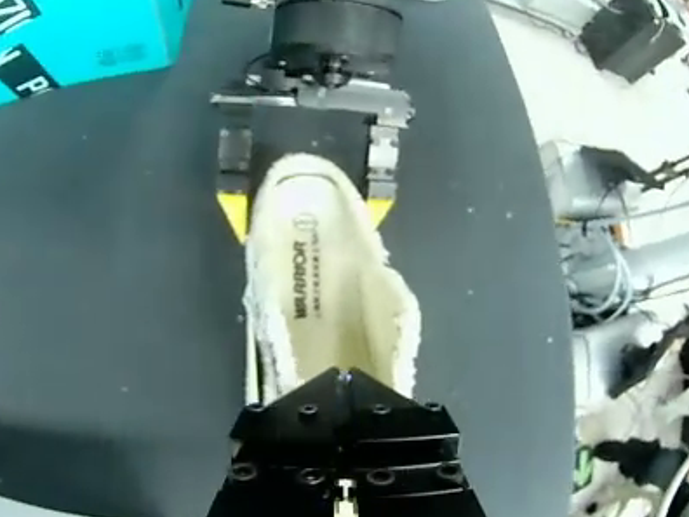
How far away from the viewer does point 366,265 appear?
0.759 feet

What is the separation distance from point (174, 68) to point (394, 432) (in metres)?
0.339

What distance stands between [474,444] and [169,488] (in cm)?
24.6

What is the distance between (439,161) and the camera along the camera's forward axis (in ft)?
1.032

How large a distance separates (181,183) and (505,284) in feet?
0.933

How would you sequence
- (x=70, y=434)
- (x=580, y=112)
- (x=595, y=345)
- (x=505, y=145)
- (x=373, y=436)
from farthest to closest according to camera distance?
(x=580, y=112) > (x=595, y=345) > (x=505, y=145) > (x=70, y=434) > (x=373, y=436)

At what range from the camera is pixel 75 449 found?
0.202m

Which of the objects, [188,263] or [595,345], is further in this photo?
[595,345]

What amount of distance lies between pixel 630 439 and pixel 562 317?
1.275 m

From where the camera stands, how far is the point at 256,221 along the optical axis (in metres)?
0.224

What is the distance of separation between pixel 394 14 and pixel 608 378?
1.090 metres

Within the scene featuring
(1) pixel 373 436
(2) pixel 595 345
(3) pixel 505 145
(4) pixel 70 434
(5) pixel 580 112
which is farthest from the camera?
(5) pixel 580 112

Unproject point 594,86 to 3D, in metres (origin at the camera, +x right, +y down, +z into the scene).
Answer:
(1.378, -0.928, 1.516)

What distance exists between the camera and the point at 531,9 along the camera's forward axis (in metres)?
1.364

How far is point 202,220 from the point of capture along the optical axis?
0.859 feet

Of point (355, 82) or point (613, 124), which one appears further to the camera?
point (613, 124)

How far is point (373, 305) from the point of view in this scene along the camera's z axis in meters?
0.225

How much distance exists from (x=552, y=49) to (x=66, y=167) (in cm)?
209.3

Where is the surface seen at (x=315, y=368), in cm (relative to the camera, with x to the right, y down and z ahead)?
(-1.9, 7.4, 24.1)

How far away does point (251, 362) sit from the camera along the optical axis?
229 mm

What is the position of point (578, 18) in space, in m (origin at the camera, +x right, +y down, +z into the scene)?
(1.269, -1.274, 1.364)

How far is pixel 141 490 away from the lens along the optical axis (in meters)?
0.209

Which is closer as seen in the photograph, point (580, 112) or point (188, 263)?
point (188, 263)
